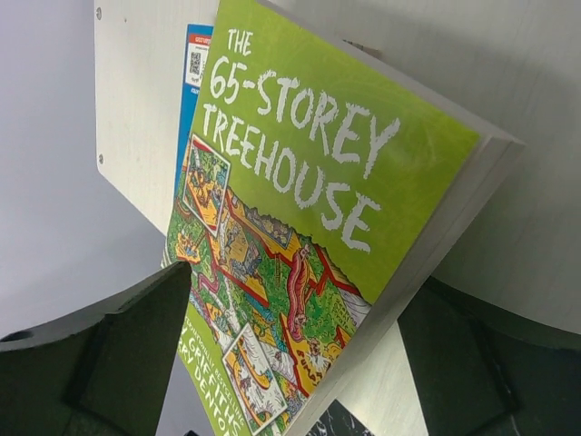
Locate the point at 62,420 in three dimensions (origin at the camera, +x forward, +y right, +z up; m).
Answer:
(0.070, -0.046, -0.039)

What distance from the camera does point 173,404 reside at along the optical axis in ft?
3.518

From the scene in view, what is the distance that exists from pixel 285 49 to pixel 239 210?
0.188 ft

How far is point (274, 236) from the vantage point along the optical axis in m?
0.118

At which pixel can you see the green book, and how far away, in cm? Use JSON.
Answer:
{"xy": [309, 227], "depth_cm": 10.5}

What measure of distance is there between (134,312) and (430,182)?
84 millimetres

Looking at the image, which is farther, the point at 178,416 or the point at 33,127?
the point at 178,416

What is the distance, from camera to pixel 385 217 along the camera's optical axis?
8.4cm

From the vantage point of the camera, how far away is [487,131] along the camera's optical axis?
6.8cm

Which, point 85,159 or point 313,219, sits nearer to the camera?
point 313,219

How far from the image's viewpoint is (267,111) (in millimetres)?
114

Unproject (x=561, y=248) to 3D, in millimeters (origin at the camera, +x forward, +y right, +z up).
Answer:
(104, 79, -8)

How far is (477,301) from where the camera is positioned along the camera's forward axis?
0.097 meters

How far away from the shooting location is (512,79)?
0.107 meters

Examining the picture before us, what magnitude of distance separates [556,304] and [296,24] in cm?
11.3

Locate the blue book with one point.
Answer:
[193,82]

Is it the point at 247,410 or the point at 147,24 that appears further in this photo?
the point at 147,24

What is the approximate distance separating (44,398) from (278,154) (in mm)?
82

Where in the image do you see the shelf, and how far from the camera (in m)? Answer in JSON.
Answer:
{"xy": [136, 118], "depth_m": 0.336}

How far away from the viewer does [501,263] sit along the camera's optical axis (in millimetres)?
117
